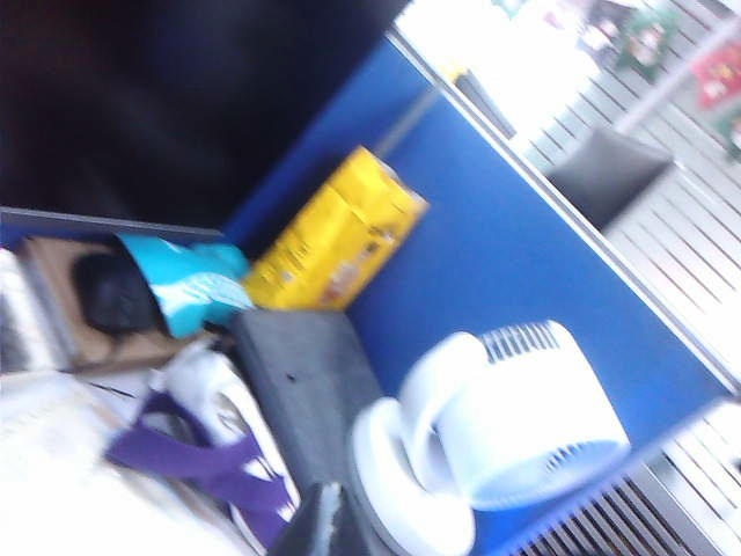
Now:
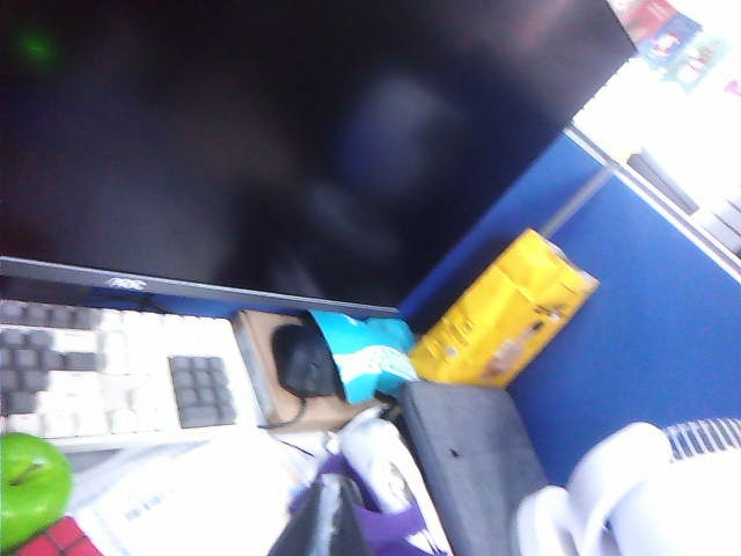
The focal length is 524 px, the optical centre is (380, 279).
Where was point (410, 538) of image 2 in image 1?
[245, 466]
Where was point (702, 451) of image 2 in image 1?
[511, 354]
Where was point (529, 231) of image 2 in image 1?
[361, 148]
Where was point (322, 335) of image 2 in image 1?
[135, 263]
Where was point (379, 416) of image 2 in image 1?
[209, 348]
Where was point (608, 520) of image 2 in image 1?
[435, 423]
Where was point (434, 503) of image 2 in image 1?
[271, 429]
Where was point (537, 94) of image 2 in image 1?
out of view
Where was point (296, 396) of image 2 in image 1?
[107, 333]
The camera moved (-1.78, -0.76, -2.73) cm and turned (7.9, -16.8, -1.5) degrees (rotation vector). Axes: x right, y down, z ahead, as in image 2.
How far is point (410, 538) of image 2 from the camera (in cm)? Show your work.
In image 1: (245, 466)
Lens distortion: small
With the camera's turn undone = (245, 466) rotated by (-7.9, 16.8, 1.5) degrees = (393, 543)
Disparity in x = 393 - 410 = -17 px
Pixels from centre = 393 - 380 = 13 px
Depth = (focal length · move right - pixels from centre · move ahead) / disparity = (524 · (-1.78) - 13 · (-2.73)) / (-17) = (-932.72 - (-35.49)) / (-17) = -897.23 / (-17) = 52.8 cm
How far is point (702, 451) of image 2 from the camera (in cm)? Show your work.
In image 1: (511, 354)
Lens distortion: small
With the camera's turn undone = (511, 354) rotated by (-7.9, 16.8, 1.5) degrees = (697, 452)
Disparity in x = 697 - 702 = -5 px, too small to triangulate
Depth ≈ 52.6 cm
